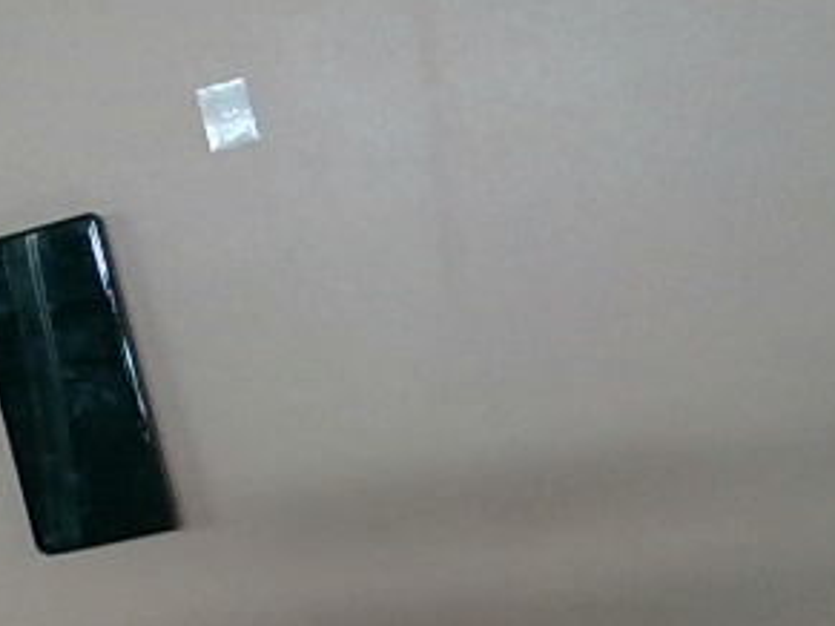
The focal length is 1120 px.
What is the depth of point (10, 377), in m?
0.540
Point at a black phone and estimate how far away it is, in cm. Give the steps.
Location: (44, 285)
Edges: (30, 231), (109, 540)
Apparent span = sqrt((109 - 30)^2 + (540 - 231)^2) = 319 px
Actual span ≈ 15.4 cm
Depth = focal length * actual span / apparent span = 1120 * 15.4 / 319 = 54.1 cm
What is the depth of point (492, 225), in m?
0.512
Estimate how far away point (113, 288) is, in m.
0.531
